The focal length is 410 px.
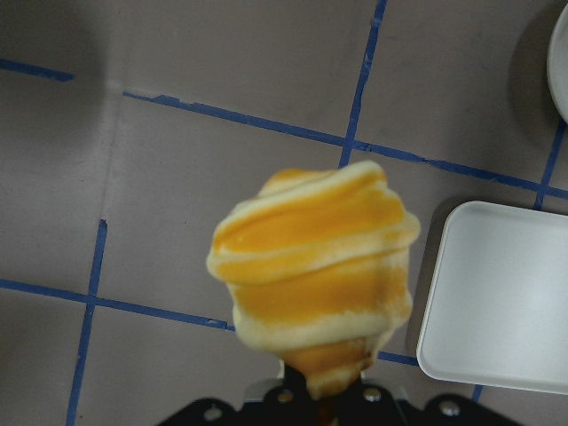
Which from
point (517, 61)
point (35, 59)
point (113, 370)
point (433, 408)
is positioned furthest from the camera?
point (113, 370)

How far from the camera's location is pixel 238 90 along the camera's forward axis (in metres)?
0.446

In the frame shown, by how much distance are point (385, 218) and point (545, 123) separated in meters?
0.461

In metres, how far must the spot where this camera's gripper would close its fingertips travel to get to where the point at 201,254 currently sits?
0.331

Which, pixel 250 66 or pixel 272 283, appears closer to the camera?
pixel 272 283

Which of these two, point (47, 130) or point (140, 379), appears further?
point (140, 379)

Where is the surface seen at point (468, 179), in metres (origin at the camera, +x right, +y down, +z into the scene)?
(0.211, -0.039, 0.477)

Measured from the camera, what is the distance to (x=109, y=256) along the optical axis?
1.535 ft

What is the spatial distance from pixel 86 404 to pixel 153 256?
0.203 meters

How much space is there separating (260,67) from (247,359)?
1.107ft

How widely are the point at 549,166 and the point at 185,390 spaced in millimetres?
508

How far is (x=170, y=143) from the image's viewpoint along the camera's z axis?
450 millimetres

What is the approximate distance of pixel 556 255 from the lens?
496 millimetres

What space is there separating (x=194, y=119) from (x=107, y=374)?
12.52 inches

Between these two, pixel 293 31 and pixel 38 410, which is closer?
pixel 293 31

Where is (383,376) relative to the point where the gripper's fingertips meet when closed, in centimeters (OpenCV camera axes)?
(10.9, 14.4, 34.9)

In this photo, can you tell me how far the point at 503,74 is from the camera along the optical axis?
461 millimetres

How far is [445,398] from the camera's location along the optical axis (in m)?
0.108

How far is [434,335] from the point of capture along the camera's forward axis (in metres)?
0.502

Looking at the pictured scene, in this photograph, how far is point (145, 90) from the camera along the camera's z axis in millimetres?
439

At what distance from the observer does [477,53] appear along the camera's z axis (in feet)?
1.495

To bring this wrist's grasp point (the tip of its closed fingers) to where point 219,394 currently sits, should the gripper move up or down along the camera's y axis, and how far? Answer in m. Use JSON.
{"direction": "down", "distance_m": 0.163}

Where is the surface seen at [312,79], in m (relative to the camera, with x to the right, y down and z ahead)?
(0.029, -0.146, 0.450)

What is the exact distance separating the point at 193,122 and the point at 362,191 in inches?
14.39

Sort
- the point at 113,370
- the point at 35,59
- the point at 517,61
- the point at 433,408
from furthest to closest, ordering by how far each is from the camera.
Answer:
the point at 113,370
the point at 517,61
the point at 35,59
the point at 433,408

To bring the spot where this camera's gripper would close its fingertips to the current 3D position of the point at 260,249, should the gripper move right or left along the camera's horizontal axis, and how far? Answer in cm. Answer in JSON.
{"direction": "left", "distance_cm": 1.9}

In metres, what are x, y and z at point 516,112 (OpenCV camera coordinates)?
(0.263, -0.115, 0.468)
